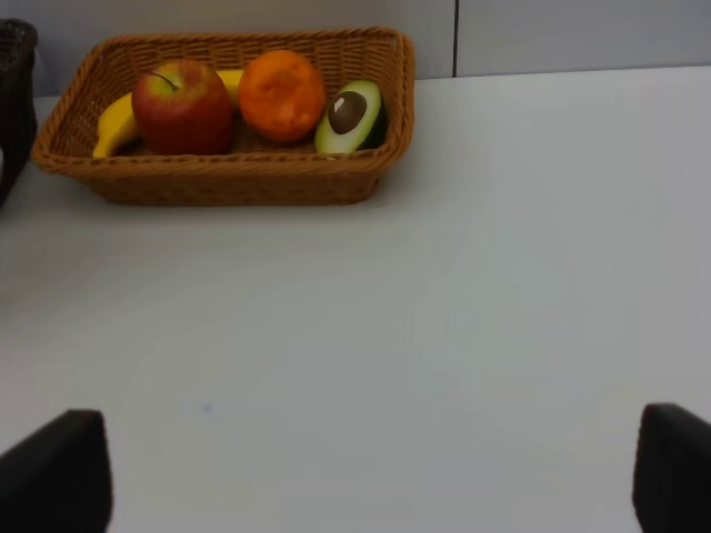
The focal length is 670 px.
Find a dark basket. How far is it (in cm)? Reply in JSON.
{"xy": [18, 36], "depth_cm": 56.8}
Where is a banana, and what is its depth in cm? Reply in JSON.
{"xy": [117, 122], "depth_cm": 55.8}
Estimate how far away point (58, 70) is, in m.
0.668
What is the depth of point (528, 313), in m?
0.463
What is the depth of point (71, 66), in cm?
66.3
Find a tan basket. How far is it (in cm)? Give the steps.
Pixel: (262, 172)
Edge pixels: (47, 119), (412, 115)
Apparent span = √((412 - 47)² + (119 - 115)²) = 365 px
Real span ≈ 29.1 cm
Depth = focal length × real span / apparent span = 670 × 29.1 / 365 = 53.4 cm
